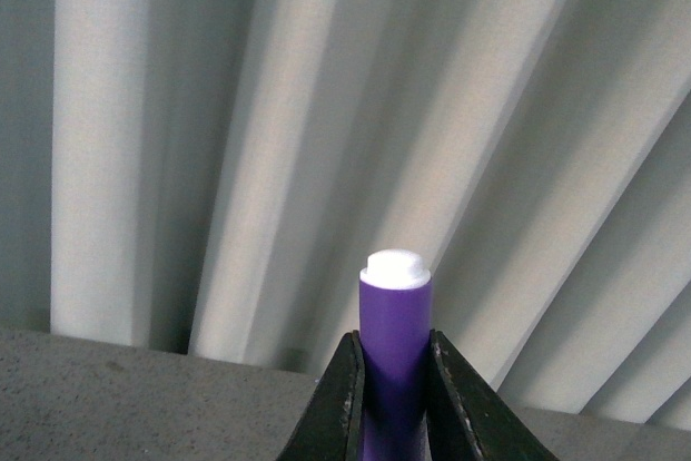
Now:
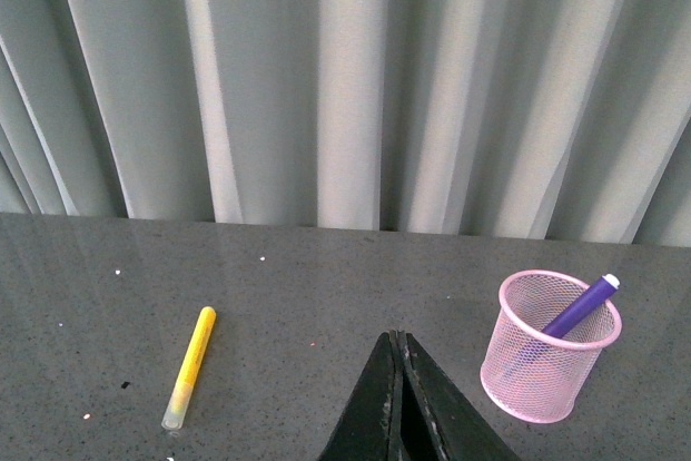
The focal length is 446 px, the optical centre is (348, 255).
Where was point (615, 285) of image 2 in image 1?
out of view
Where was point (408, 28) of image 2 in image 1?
[216, 53]
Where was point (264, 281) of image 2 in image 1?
out of view
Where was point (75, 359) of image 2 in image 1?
out of view
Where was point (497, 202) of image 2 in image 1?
[330, 327]
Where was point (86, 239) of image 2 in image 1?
out of view
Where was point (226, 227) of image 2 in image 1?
out of view
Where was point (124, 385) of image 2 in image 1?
out of view
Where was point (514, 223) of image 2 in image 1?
hidden
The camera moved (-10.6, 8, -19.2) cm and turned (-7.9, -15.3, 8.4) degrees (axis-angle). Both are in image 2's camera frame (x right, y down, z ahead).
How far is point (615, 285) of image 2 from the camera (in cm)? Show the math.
In image 1: out of view, so can't triangulate
Estimated depth ≈ 34.1 cm
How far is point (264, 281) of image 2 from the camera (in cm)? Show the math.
In image 1: out of view, so can't triangulate
Estimated depth ≈ 52.2 cm
